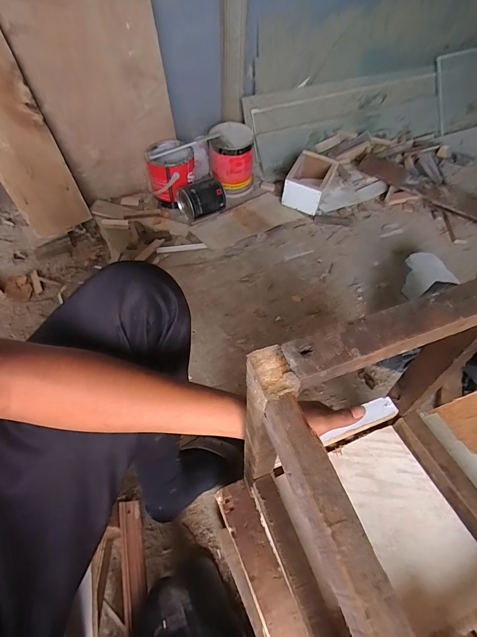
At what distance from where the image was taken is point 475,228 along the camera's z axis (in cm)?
111.6

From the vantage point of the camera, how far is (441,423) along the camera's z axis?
0.437 metres

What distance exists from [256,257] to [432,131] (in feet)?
3.589

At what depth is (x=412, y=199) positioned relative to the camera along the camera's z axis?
1.195 meters

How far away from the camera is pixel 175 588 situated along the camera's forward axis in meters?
0.499

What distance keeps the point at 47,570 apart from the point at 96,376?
20.0 cm

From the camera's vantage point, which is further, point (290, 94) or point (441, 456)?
point (290, 94)

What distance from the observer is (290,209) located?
1164mm

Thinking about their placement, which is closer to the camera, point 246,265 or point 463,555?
point 463,555

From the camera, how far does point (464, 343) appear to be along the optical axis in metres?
0.289

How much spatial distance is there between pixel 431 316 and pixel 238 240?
874 millimetres

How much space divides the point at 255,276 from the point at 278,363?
0.793m

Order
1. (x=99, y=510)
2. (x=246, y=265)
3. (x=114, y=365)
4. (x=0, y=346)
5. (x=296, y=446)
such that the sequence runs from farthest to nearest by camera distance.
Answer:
(x=246, y=265), (x=99, y=510), (x=114, y=365), (x=0, y=346), (x=296, y=446)

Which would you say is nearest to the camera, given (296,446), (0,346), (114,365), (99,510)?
(296,446)

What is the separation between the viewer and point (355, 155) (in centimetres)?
132.6

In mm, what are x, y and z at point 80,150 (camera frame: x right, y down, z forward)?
(-498, -528, 1073)

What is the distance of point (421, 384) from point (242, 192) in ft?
3.340

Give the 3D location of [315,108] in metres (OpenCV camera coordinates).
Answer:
(0.288, -0.783, 1.270)

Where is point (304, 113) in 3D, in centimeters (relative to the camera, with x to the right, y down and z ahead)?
(24.7, -76.1, 126.3)

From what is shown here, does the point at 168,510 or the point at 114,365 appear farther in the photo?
the point at 168,510

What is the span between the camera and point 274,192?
1211 mm

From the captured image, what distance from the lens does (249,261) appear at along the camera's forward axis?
1027 millimetres

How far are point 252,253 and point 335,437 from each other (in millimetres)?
739
